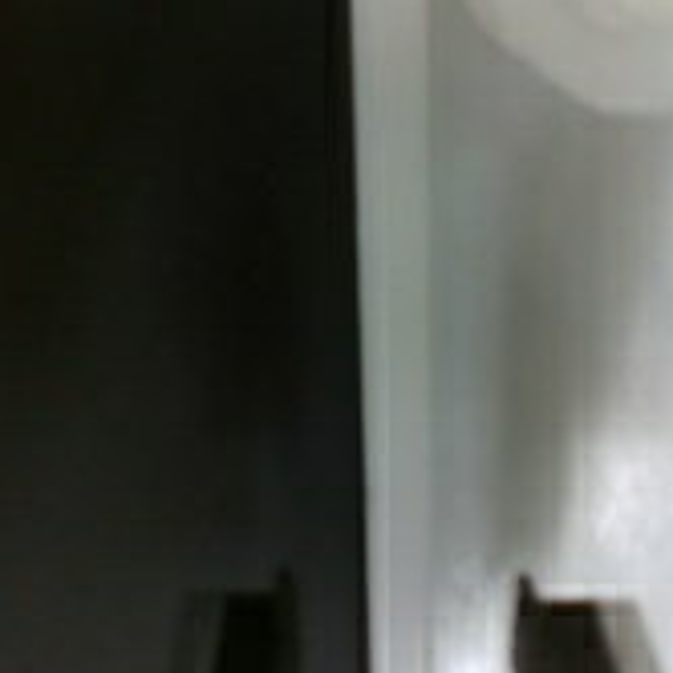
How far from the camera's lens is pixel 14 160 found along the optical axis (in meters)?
0.10

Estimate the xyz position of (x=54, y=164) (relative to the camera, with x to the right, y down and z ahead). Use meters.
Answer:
(-0.045, -0.016, 0.104)

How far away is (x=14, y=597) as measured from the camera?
4.68 inches

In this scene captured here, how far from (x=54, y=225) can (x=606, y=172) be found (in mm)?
92

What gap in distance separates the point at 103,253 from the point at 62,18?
0.02 m

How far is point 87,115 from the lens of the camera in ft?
0.34

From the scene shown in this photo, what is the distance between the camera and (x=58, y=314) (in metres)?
0.11

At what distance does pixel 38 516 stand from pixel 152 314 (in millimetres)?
29

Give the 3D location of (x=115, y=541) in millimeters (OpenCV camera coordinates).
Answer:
(-40, 21, 119)

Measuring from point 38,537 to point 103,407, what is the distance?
19 millimetres

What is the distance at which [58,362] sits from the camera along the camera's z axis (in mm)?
110

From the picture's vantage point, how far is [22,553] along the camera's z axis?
0.12m

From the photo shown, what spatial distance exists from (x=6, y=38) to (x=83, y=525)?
0.05 meters

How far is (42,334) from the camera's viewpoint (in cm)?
10.9

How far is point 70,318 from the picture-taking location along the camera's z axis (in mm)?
109

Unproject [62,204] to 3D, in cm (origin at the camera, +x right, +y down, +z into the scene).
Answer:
(-4.4, -1.2, 10.5)

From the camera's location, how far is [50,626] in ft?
0.39

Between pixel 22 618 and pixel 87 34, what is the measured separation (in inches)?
2.39
